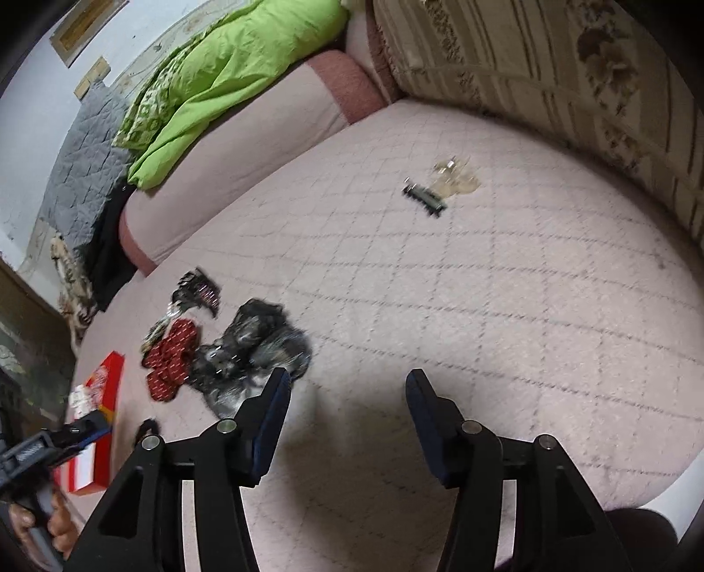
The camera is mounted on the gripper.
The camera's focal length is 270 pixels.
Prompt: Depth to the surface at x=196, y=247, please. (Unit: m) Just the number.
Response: 0.475

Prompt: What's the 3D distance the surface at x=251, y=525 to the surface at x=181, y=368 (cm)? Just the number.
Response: 17.0

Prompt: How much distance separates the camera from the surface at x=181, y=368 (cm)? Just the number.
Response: 23.3

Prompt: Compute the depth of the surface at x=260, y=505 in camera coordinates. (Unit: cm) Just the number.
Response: 13.5

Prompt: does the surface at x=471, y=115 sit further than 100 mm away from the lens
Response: yep

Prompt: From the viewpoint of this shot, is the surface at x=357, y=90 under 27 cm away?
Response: nope

